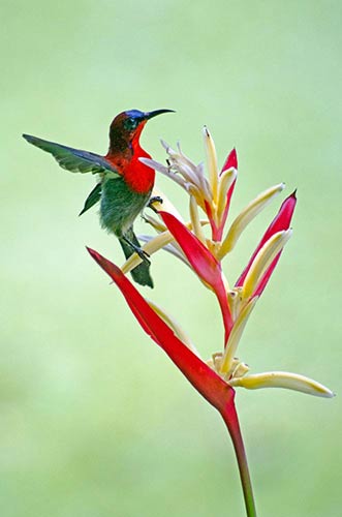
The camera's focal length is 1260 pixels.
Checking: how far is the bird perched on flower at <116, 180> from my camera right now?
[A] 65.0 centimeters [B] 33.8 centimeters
A
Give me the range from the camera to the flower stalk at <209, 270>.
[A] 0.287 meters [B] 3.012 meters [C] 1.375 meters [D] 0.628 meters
D
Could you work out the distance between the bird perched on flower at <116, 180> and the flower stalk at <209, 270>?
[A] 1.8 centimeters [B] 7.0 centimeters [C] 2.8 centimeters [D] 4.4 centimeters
B
